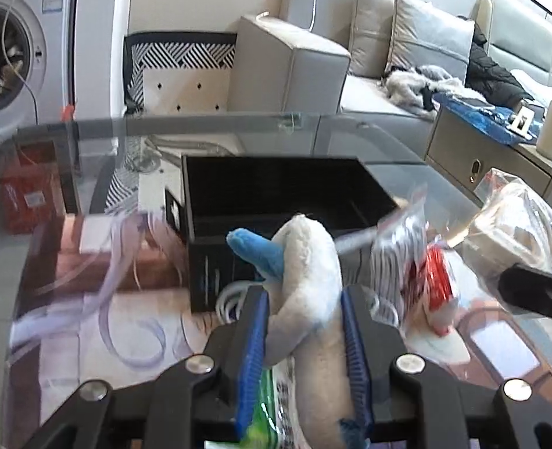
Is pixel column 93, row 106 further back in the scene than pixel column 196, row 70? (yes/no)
no
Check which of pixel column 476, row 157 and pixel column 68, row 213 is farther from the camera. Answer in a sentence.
It would be pixel column 476, row 157.
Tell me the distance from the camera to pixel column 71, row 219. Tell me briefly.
Approximately 32.3cm.
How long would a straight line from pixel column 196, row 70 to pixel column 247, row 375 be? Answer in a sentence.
My estimate is 170.1cm.
